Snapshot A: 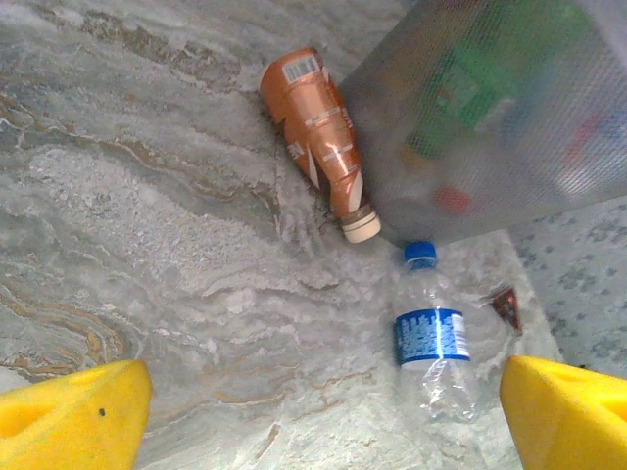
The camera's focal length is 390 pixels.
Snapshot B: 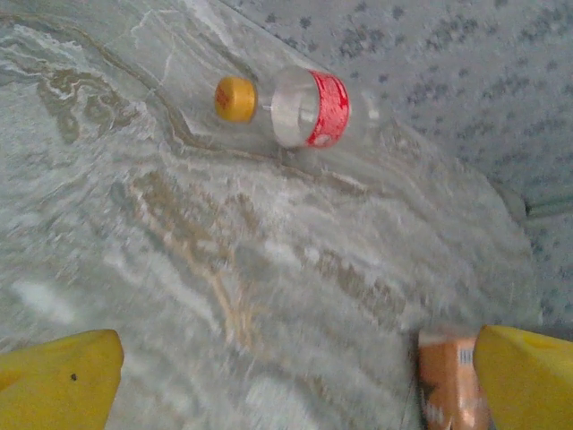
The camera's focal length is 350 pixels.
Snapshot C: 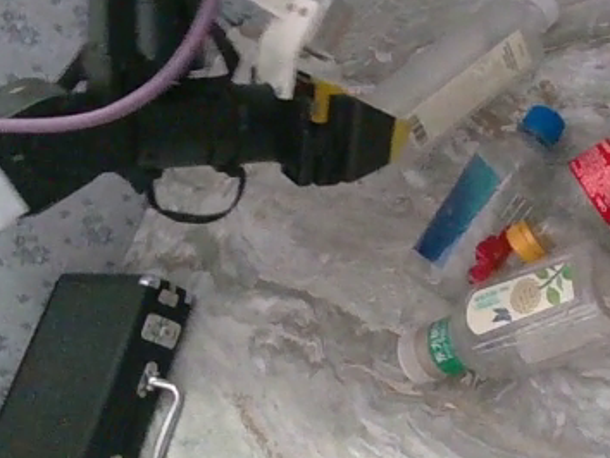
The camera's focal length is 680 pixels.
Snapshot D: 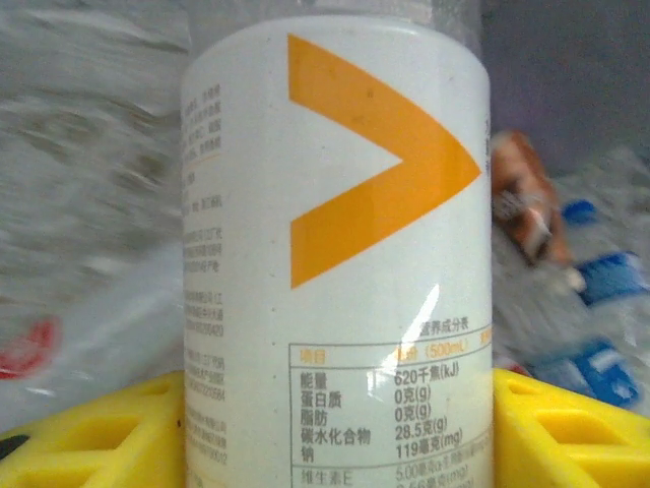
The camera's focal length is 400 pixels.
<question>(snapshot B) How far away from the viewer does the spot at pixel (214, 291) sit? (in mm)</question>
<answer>239 mm</answer>
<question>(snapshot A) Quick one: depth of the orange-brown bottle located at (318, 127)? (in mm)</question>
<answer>304 mm</answer>
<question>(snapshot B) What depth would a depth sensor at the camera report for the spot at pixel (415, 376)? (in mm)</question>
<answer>343 mm</answer>
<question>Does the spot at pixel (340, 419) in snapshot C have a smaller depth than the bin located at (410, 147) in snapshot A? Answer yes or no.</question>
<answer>No</answer>
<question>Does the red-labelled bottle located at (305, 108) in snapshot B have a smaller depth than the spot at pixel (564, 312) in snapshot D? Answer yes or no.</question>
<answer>Yes</answer>
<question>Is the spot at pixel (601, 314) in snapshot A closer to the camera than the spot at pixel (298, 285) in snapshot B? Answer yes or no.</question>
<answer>No</answer>
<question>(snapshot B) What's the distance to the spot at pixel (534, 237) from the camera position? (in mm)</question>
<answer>687 mm</answer>
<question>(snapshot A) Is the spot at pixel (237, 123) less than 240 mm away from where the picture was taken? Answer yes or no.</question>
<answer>No</answer>
